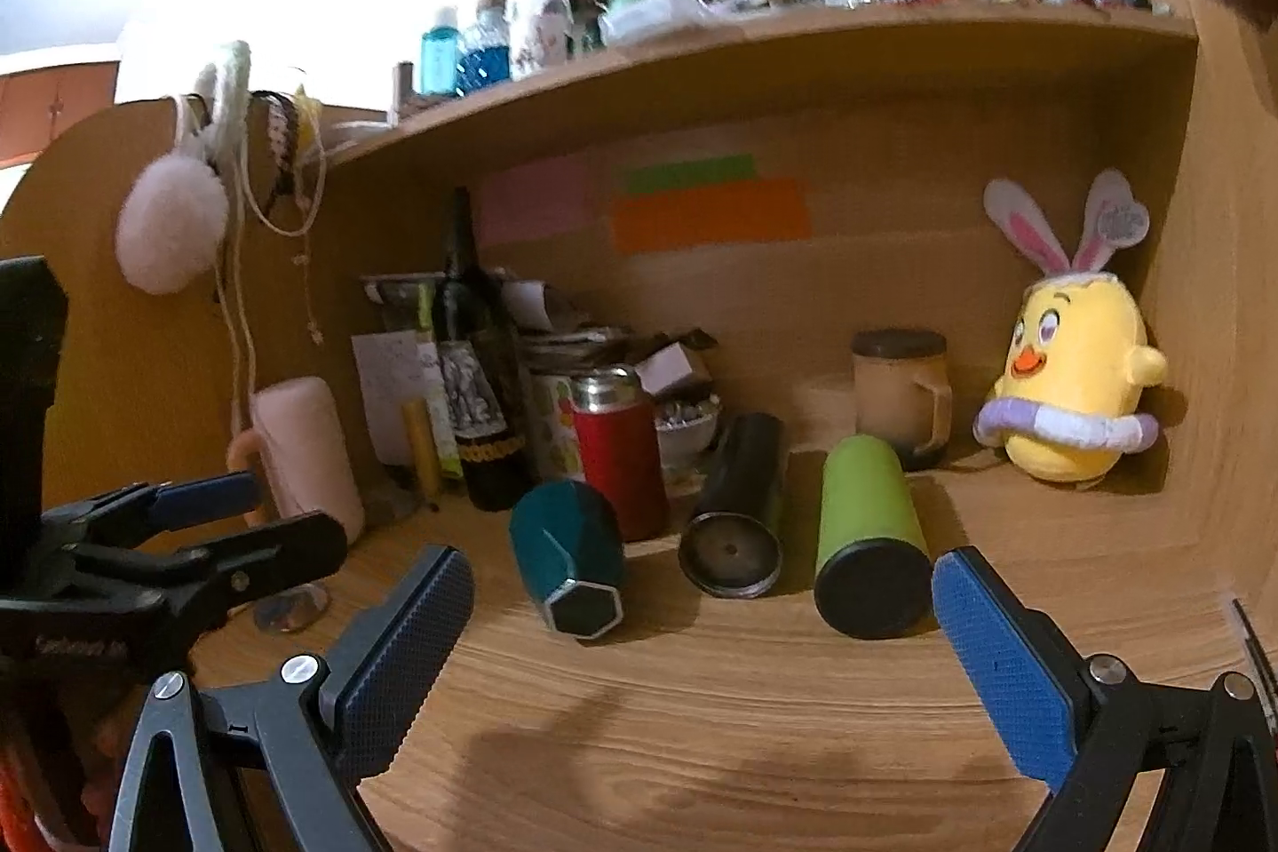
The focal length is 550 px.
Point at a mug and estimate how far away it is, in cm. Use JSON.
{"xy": [900, 368], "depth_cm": 44.0}
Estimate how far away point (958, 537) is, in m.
0.357
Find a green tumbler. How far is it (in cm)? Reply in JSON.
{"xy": [876, 569], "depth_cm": 26.1}
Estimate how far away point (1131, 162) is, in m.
0.340
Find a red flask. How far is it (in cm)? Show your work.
Position in the image: (614, 420)
Opposite edges: (604, 369), (635, 540)
Size in pixels = sqrt((635 - 604)**2 + (540 - 369)**2) = 174 px
True size ~ 13.2 cm
Depth = focal length * true size / size in pixels = 550 * 13.2 / 174 = 41.7 cm
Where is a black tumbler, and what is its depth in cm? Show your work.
Position in the image: (733, 553)
Opposite edges: (696, 504), (780, 506)
Size in pixels = sqrt((780 - 696)**2 + (506 - 504)**2) = 84 px
True size ~ 5.4 cm
Depth = focal length * true size / size in pixels = 550 * 5.4 / 84 = 35.4 cm
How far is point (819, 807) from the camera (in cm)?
17.4
